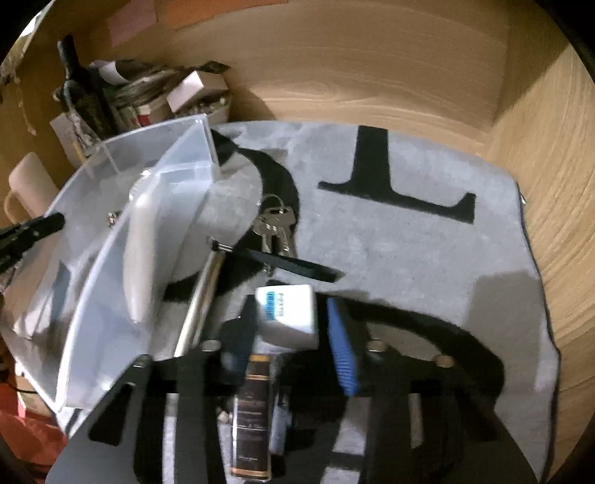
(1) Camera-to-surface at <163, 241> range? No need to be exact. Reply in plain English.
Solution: 176mm or so.
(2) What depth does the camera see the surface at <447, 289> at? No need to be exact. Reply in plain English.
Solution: Its depth is about 143mm.
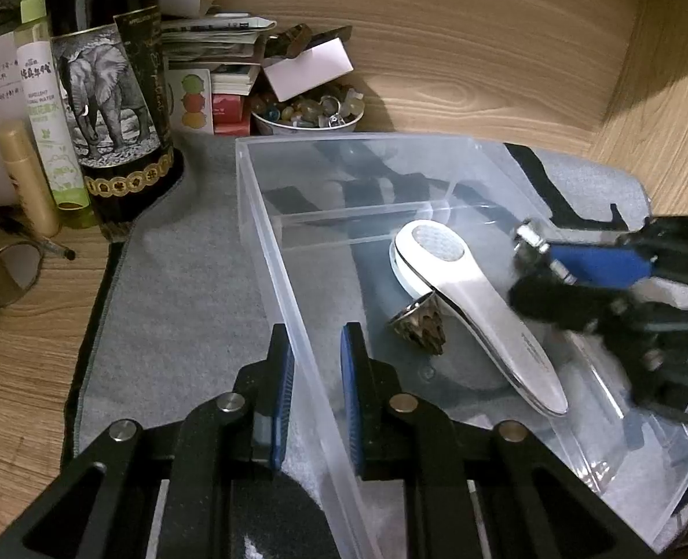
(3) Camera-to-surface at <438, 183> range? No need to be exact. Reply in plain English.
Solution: 255mm or so.
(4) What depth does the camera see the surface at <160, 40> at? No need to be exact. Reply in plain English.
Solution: Its depth is about 151mm.
